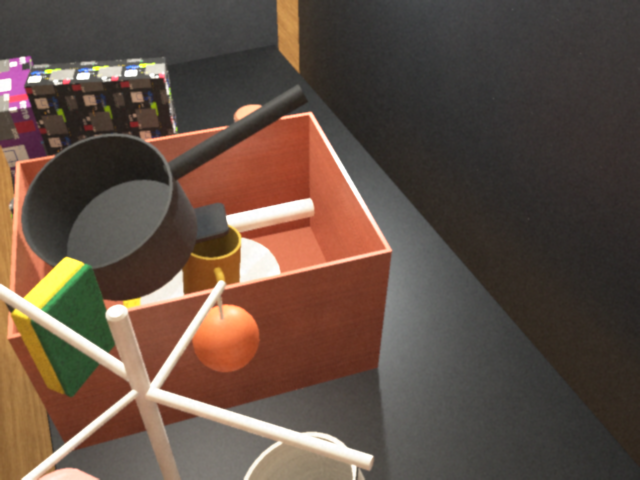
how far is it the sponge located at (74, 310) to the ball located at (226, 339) 12.1 cm
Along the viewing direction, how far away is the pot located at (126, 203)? 77.6 cm
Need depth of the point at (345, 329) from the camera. 76.2 cm
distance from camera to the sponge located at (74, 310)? 44.9 cm
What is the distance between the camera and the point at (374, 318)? 76.5 cm
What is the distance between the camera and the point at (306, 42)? 153.3 cm
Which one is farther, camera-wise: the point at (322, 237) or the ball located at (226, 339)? the point at (322, 237)
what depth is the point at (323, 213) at 93.6 cm
